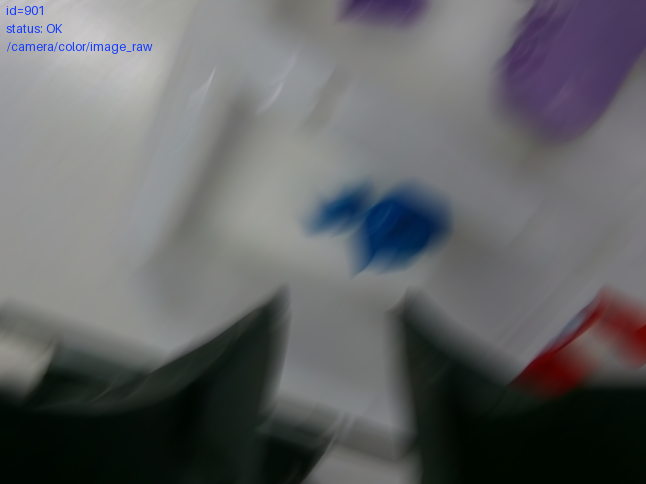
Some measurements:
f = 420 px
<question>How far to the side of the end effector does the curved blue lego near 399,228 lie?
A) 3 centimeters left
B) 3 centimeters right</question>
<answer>B) 3 centimeters right</answer>
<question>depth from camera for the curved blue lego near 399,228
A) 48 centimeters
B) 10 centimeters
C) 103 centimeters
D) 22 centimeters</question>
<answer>D) 22 centimeters</answer>
